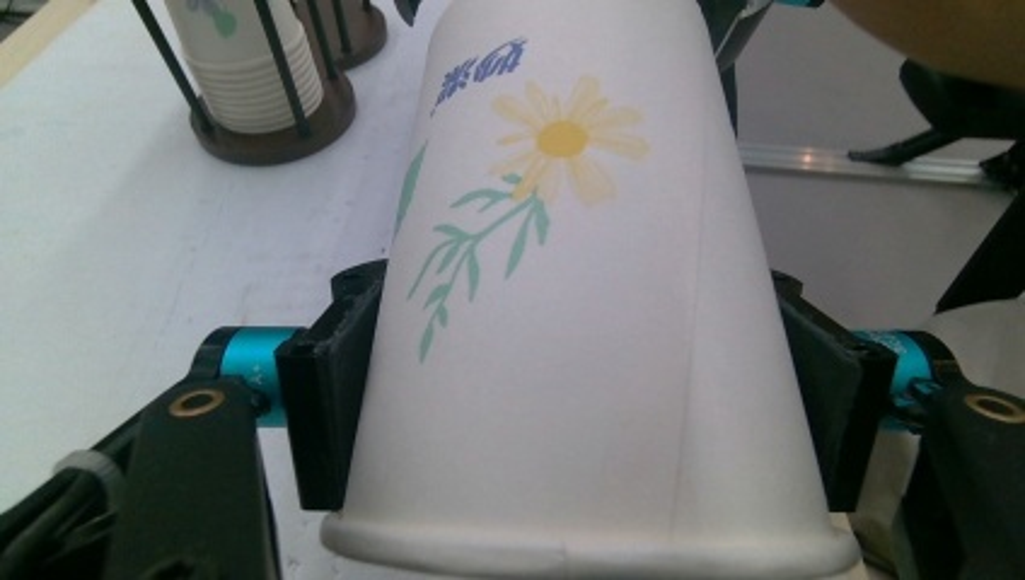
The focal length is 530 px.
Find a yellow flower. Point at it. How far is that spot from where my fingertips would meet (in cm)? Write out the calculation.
Where the fingertips would meet: at (557, 324), depth ≈ 11.4 cm
Yellow flower: at (571, 129), depth ≈ 8.0 cm
Forward = object depth - fingertip depth = 8.0 - 11.4 = -3.4 cm
Right of the fingertips ≈ 0.0 cm
Down from the fingertips ≈ -3.2 cm
Straight-line distance = sqrt(forward^2 + right^2 + down^2) = sqrt((-3.4)^2 + 0.0^2 + (-3.2)^2) = 4.7 cm
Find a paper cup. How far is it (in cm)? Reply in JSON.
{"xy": [586, 443], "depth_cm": 6.3}
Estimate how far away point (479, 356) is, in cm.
6.8
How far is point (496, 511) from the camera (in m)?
0.06
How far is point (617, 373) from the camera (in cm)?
6.6
